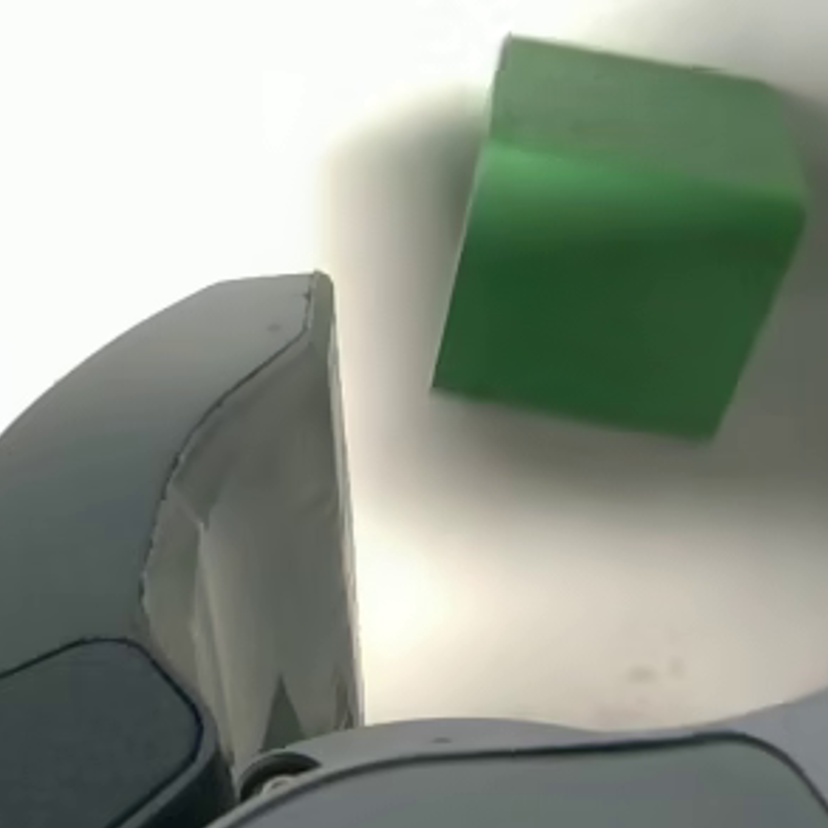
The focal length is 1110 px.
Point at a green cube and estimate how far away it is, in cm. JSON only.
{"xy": [642, 204], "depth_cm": 13.4}
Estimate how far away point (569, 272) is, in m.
0.14
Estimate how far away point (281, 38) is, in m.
0.17
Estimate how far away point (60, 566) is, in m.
0.08
